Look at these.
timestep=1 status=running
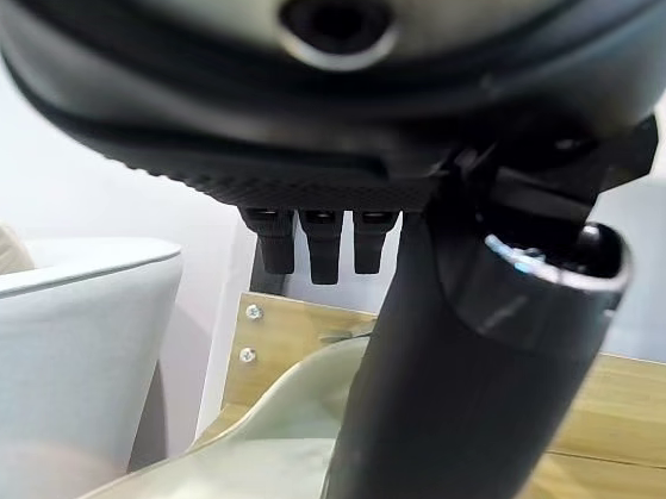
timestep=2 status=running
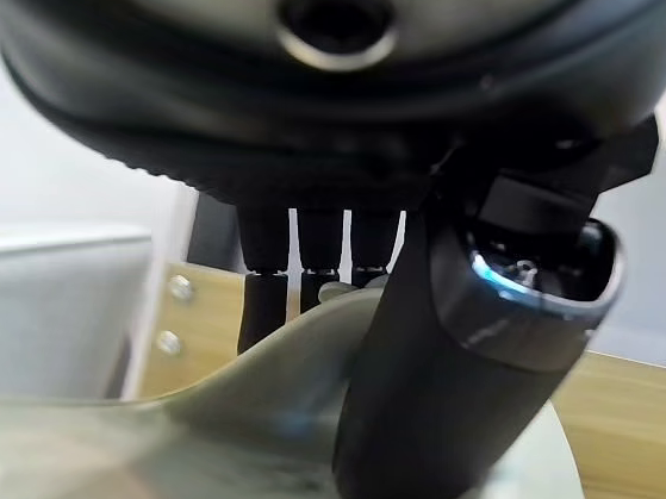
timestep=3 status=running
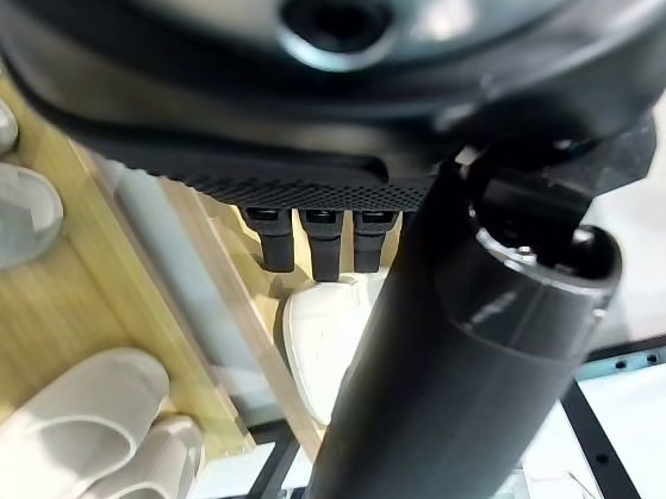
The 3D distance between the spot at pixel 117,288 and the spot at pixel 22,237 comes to 111 mm.
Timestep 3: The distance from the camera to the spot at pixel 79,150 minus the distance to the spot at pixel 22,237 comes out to 56 mm.
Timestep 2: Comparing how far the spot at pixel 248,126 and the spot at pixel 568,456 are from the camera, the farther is the spot at pixel 568,456.
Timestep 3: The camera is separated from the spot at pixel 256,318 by 163 mm.
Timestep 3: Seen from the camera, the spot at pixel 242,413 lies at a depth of 488 mm.
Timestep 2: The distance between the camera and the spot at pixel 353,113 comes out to 50 mm.
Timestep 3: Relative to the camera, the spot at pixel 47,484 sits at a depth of 333 mm.
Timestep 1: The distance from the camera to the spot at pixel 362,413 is 68 mm.
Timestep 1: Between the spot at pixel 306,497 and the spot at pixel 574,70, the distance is 179 mm.
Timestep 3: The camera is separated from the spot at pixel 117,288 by 448 mm.
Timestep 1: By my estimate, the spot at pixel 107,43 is 47 mm from the camera.
